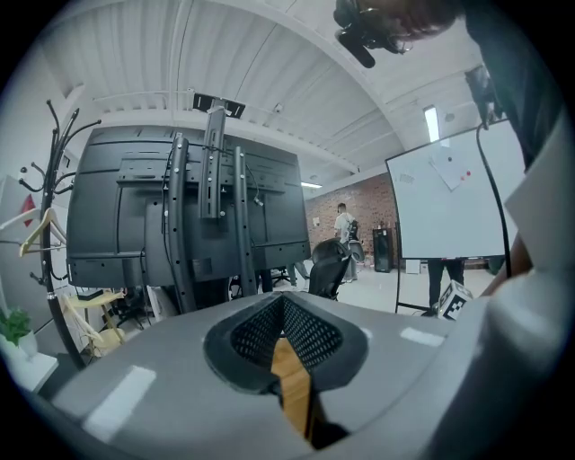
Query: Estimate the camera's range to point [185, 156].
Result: Roughly 0.34 m.
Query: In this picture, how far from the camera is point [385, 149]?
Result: 2.55 m or so.
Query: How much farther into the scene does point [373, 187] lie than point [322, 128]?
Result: Estimated 1.10 m.
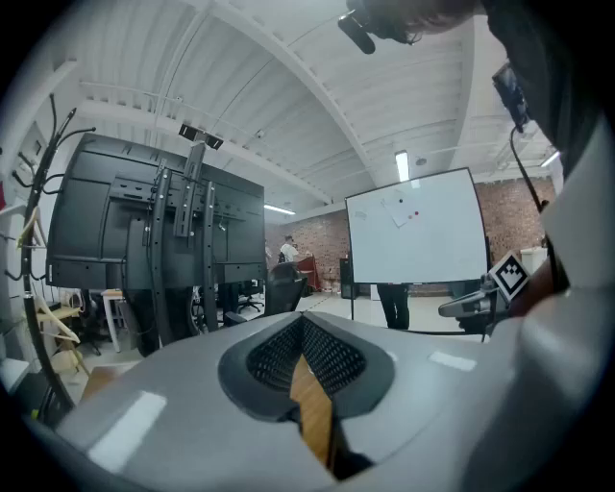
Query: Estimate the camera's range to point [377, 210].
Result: Roughly 1.24 m.
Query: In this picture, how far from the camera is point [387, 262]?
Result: 1.17 m or so.
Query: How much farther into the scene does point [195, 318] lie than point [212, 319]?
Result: Estimated 0.49 m.
